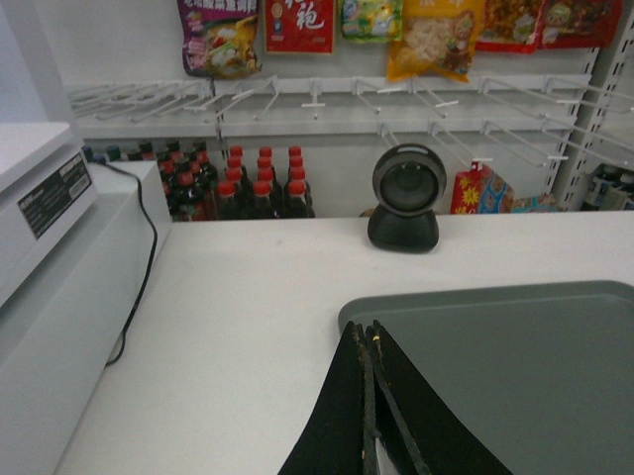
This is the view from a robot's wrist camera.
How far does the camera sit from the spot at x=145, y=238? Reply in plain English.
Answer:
The camera sees the spot at x=145, y=238 at a depth of 45.8 centimeters.
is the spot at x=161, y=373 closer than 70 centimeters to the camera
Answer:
yes
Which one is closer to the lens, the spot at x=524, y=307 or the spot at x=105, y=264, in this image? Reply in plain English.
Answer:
The nearer to the camera, of the spot at x=524, y=307 and the spot at x=105, y=264, is the spot at x=105, y=264.
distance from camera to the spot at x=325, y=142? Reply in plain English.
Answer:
The z-distance from the camera to the spot at x=325, y=142 is 99.2 centimeters.
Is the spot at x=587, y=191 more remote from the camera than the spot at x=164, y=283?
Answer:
yes
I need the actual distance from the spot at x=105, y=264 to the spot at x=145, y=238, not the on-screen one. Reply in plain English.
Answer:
The distance from the spot at x=105, y=264 to the spot at x=145, y=238 is 9.5 centimeters.
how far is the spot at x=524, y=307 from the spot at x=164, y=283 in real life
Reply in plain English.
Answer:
The real-world distance between the spot at x=164, y=283 and the spot at x=524, y=307 is approximately 41.2 centimeters.
